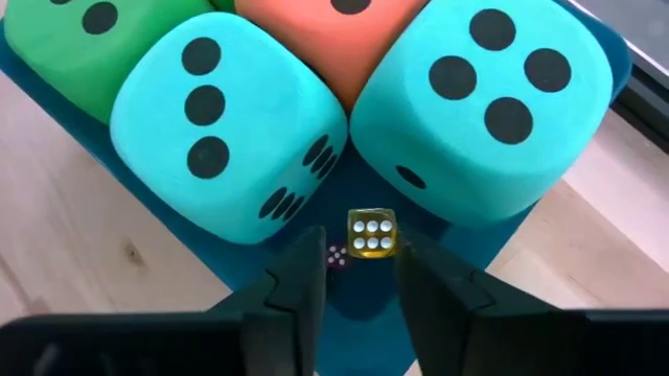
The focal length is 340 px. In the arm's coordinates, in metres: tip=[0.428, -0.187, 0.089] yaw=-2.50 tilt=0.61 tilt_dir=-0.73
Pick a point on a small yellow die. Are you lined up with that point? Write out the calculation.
Small yellow die: at (373, 232)
Going straight down, the gripper lands at: (366, 243)
Error right in the picture: about 0.002 m
Error up in the picture: about 0.003 m
Picture right, in the arm's axes = (cos(yaw), sin(yaw)) = (cos(-2.50), sin(-2.50)) = (-0.801, -0.598)
Picture up, in the arm's axes = (-sin(yaw), cos(yaw)) = (0.598, -0.801)
Move = error right * picture right + error up * picture up = 0.002 * (-0.801, -0.598) + 0.003 * (0.598, -0.801) = (0.000, -0.004) m
Goal = tip + move = (0.428, -0.187) + (0.000, -0.004) = (0.428, -0.191) m
Length of the move = sqrt(0.000^2 + (-0.004)^2) = 0.004 m
Lined up (within 0.02 m)? 0.004 < 0.02, so yes
